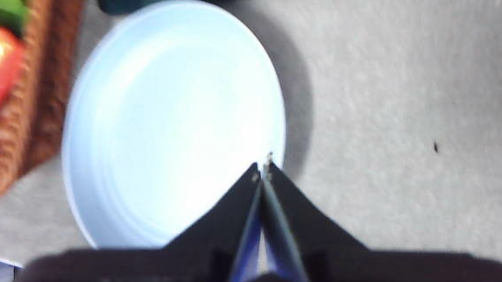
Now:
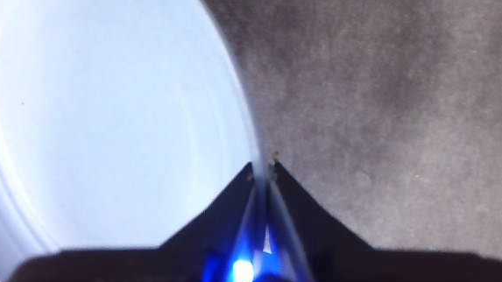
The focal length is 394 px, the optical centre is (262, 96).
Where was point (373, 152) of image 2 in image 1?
hidden
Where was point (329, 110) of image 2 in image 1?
hidden
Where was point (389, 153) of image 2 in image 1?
hidden
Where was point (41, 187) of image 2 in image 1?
out of view
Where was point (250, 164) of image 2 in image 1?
on the gripper
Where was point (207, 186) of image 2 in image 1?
hidden
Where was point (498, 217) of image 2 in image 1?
hidden
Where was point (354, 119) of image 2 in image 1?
hidden
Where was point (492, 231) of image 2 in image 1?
out of view
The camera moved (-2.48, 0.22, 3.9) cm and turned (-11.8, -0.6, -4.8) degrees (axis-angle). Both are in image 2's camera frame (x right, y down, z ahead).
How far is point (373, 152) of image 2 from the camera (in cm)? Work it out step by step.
Match in image 1: hidden, so can't triangulate
Depth by eye ≈ 22.4 cm
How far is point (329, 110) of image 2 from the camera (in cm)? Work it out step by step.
Match in image 1: hidden, so can't triangulate
Depth by eye ≈ 23.5 cm
